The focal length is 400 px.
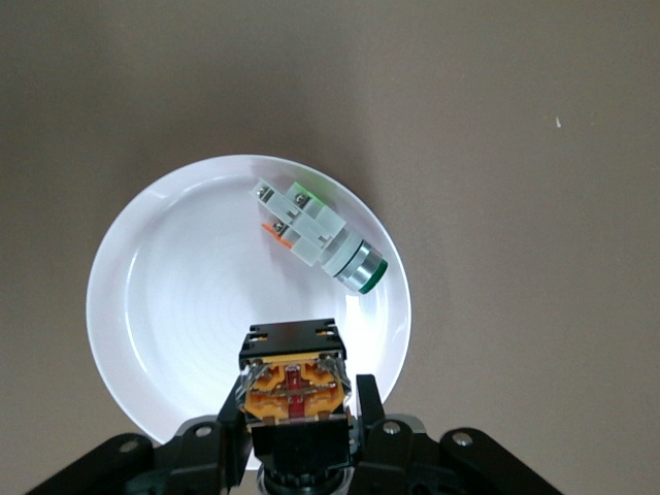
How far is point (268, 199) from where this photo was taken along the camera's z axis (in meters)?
0.202

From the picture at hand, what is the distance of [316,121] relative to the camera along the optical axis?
23.4cm

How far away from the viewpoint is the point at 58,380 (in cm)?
24.7

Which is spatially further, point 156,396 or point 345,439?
point 156,396

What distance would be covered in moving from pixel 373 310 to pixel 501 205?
10.1 cm

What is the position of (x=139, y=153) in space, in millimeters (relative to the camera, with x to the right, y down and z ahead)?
(-113, -56, 233)

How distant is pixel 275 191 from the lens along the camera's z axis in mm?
200

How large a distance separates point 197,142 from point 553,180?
0.214m

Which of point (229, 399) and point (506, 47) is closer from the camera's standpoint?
point (229, 399)

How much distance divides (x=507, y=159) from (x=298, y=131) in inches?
4.97

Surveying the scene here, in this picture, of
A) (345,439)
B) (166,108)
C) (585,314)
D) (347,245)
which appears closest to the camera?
(345,439)

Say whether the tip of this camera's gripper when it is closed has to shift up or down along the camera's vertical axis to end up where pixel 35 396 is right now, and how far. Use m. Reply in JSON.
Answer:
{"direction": "down", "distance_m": 0.033}

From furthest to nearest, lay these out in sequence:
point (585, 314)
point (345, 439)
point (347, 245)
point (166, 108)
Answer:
point (585, 314) → point (166, 108) → point (347, 245) → point (345, 439)

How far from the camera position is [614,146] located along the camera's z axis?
9.42 inches

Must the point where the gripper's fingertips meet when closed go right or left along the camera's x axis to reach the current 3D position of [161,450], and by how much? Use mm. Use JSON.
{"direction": "left", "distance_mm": 39}

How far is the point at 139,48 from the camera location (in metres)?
0.226

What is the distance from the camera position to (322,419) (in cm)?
12.6

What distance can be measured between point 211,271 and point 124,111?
0.106m

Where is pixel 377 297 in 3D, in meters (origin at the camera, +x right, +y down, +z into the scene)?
(0.027, 0.029, 0.238)

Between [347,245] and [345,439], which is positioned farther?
[347,245]

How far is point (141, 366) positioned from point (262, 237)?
0.108 metres

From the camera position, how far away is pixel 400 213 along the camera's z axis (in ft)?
0.791

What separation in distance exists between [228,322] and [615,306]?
0.243 metres

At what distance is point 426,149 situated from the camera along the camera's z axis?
237mm

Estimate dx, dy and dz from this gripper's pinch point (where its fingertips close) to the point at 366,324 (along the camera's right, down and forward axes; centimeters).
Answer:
(3.1, -1.4, 7.9)

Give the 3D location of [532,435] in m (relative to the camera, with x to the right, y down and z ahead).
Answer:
(0.131, 0.122, 0.259)

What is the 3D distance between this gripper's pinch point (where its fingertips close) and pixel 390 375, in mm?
86
